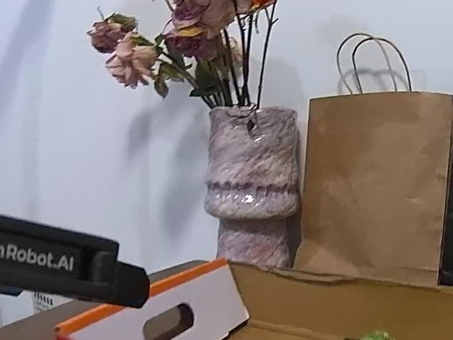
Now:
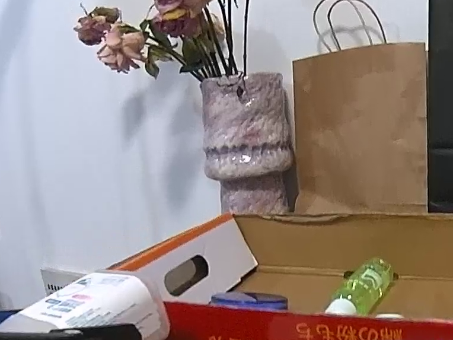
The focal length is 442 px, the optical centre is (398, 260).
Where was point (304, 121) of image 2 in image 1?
[315, 166]
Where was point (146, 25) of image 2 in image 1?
[161, 40]
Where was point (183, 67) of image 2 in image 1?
[194, 91]
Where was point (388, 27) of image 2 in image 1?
[414, 74]
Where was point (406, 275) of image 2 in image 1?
out of view
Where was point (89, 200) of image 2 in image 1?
[84, 215]
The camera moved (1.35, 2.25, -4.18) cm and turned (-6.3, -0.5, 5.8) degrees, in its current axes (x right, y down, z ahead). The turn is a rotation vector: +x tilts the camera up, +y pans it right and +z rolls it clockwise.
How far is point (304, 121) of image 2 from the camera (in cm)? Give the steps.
In image 1: (315, 166)
Lens distortion: too large to triangulate
Depth ≈ 61.8 cm
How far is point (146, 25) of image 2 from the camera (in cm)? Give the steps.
In image 1: (161, 40)
Lens distortion: too large to triangulate
Depth ≈ 53.1 cm
